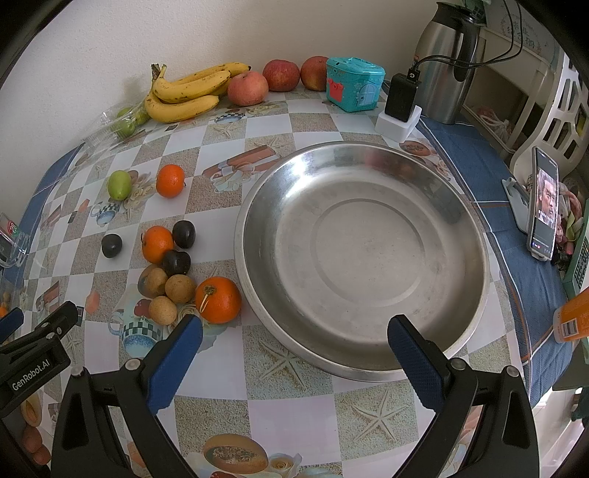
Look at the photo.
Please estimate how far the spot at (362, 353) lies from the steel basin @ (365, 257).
8.7 cm

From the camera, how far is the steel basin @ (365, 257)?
19.9 cm

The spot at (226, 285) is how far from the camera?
16.1 cm

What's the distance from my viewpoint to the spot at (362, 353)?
14.9 cm

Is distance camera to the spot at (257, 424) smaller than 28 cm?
yes

